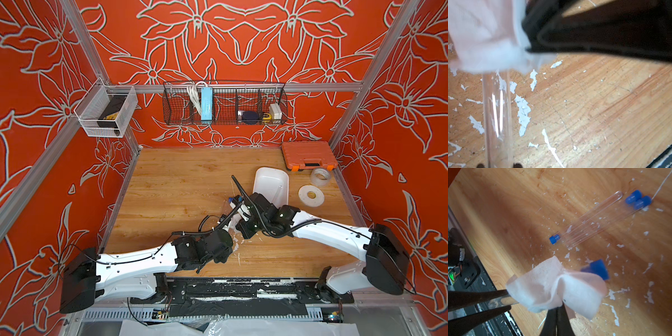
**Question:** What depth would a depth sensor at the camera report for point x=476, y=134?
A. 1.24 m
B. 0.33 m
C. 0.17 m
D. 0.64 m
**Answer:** C

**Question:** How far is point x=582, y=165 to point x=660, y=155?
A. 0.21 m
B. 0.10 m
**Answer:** B

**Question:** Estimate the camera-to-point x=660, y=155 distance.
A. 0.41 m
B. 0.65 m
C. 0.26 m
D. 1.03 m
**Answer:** C

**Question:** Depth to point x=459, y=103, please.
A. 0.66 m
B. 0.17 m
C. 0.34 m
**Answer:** B

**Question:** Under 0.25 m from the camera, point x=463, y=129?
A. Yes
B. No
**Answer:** A

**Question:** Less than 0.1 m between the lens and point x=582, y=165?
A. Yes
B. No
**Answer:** B

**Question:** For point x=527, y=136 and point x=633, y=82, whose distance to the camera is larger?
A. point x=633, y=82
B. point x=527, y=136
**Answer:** A

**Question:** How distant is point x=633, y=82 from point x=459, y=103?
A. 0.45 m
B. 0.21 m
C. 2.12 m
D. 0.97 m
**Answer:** B

